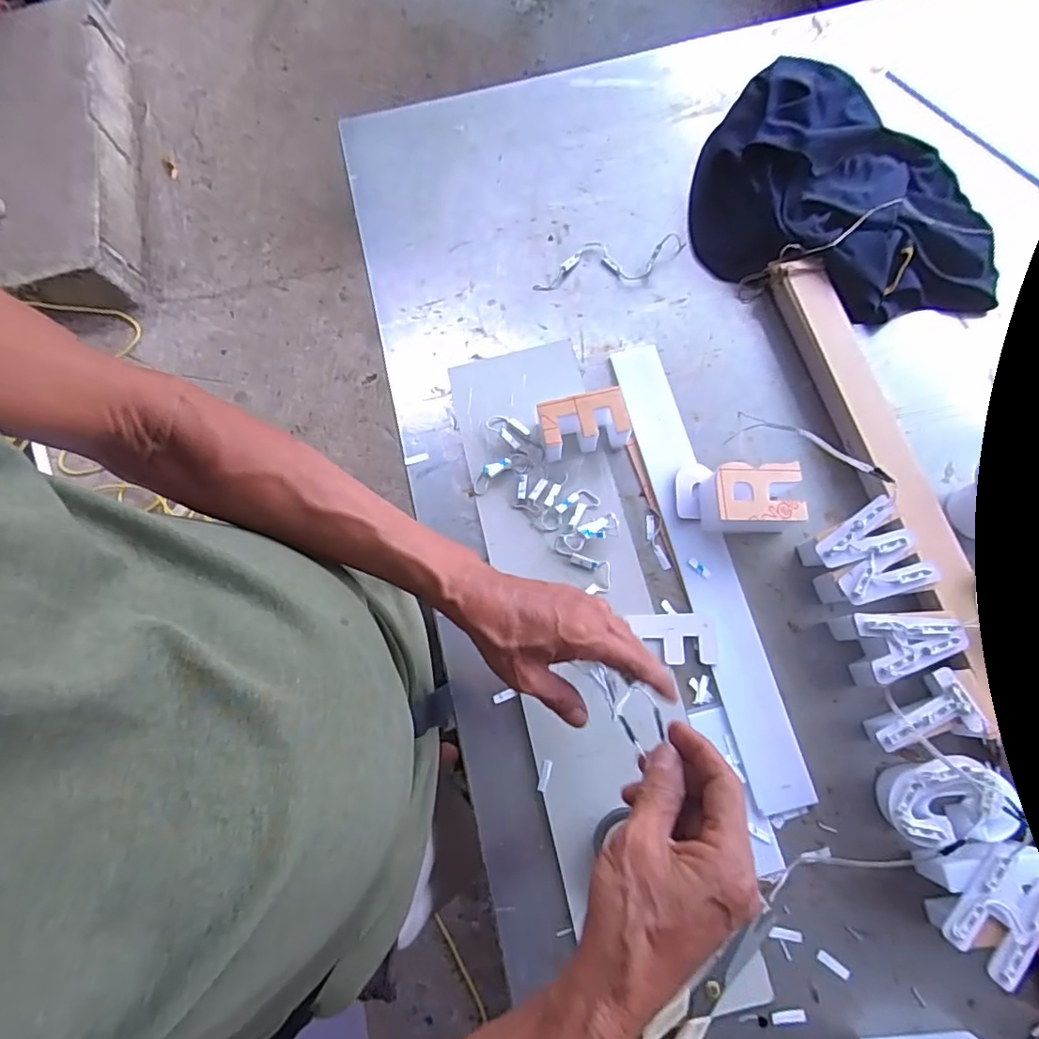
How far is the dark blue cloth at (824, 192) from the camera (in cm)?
59.9
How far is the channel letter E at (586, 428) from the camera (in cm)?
54.7
